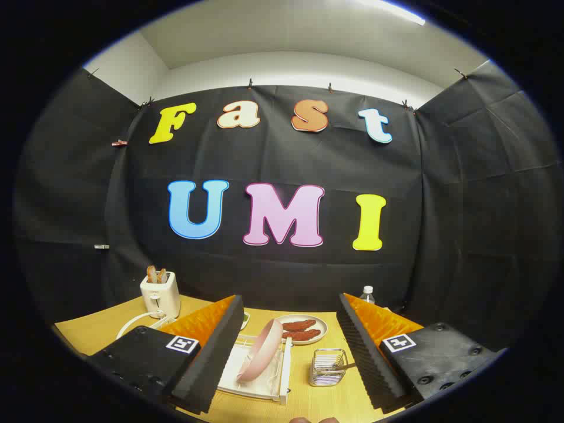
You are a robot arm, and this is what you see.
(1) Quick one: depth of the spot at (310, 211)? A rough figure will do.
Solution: 0.83 m.
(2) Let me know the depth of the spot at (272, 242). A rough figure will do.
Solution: 0.81 m.
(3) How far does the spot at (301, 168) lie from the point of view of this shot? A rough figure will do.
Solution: 0.86 m.
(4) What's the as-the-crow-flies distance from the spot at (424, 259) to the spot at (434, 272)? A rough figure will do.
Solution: 0.11 m.
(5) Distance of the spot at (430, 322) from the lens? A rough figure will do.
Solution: 0.60 m.
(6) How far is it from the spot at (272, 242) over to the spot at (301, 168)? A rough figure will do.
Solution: 0.41 m.
